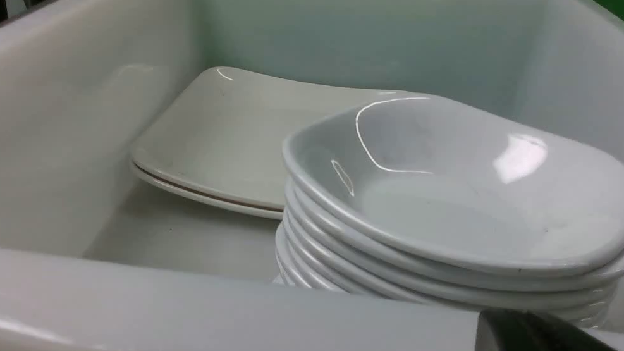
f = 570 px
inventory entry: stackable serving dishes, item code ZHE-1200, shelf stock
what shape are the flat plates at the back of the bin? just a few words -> square-ish with rounded corners
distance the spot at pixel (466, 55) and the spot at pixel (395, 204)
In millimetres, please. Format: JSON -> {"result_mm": 381}
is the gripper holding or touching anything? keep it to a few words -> nothing that i can see
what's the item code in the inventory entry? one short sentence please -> the item code is ZHE-1200.
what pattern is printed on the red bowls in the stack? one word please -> white
